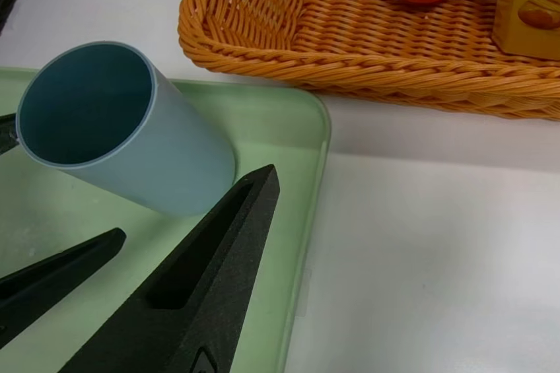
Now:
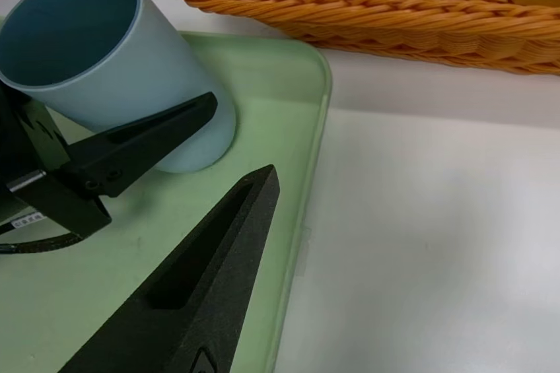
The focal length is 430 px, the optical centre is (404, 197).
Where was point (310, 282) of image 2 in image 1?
[311, 324]
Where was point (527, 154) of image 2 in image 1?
[518, 196]
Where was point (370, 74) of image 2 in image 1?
[367, 119]
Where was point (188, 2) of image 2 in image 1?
[196, 62]
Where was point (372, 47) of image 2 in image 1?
[368, 94]
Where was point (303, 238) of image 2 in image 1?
[304, 281]
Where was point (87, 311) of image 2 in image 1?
hidden
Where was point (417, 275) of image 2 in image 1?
[415, 316]
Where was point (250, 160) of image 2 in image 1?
hidden
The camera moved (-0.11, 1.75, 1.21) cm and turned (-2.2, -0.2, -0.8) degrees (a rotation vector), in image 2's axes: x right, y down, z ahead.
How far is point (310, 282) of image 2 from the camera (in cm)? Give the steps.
Match in image 1: (311, 324)
Lens distortion: small
With the camera's turn undone = (311, 324) rotated by (2.2, 0.2, 0.8) degrees = (312, 305)
Parallax in y = 305 - 282 = 23 px
Pixels from centre = 305 - 197 = 108 px
Depth = (focal length * move down - pixels from centre * move ahead) / parallax = (430 * 1.75 - 108 * 1.21) / 23 = (752.5 - 130.68) / 23 = 621.82 / 23 = 27.0 cm
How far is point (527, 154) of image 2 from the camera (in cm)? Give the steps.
Match in image 1: (518, 196)
Lens distortion: small
With the camera's turn undone = (518, 196) rotated by (2.2, 0.2, 0.8) degrees = (520, 181)
Parallax in y = 181 - 154 = 27 px
Pixels from centre = 181 - 197 = -16 px
Depth = (focal length * move down - pixels from centre * move ahead) / parallax = (430 * 1.75 - (-16) * 1.21) / 27 = (752.5 - (-19.36)) / 27 = 771.86 / 27 = 28.6 cm
